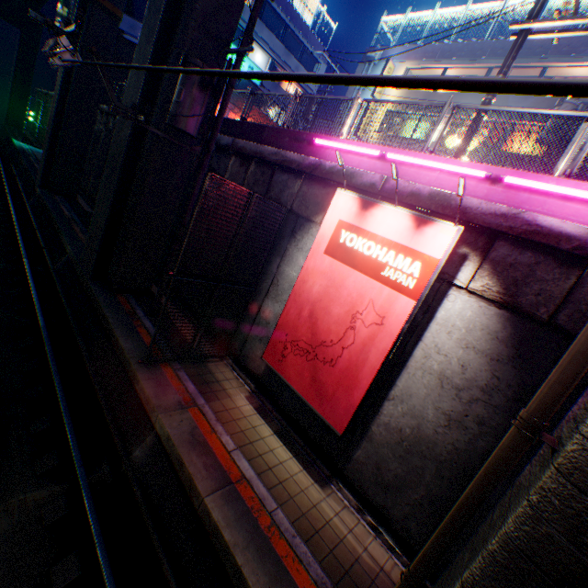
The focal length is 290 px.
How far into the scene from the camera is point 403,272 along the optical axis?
5242 mm

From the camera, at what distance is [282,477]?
5.95 meters

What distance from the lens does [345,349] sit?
584 cm

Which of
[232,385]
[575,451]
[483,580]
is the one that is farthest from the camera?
[232,385]

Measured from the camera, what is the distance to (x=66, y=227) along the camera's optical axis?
45.9ft

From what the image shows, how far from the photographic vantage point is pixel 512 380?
183 inches

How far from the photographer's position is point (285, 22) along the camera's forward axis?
1072 inches

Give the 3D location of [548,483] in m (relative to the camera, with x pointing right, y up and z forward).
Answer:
(2.31, -1.72, 2.66)

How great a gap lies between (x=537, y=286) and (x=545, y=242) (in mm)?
671

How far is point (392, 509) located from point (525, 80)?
6.84 meters

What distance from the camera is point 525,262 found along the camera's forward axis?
15.3 feet

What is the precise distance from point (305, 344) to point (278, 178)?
4.90m

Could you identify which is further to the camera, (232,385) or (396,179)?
(232,385)

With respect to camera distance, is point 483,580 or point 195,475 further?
point 195,475

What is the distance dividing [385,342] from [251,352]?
14.5 ft

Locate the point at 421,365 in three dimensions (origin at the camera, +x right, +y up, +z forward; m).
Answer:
(2.40, -1.34, 5.54)

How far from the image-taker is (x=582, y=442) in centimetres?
255

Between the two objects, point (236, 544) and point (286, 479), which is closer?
point (236, 544)

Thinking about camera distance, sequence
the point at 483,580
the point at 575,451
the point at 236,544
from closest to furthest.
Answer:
1. the point at 575,451
2. the point at 483,580
3. the point at 236,544

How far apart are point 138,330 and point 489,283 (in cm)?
875

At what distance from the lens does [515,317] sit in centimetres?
470

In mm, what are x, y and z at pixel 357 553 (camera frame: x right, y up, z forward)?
(1116, -4538, 5141)

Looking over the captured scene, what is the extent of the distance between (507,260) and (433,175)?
235cm
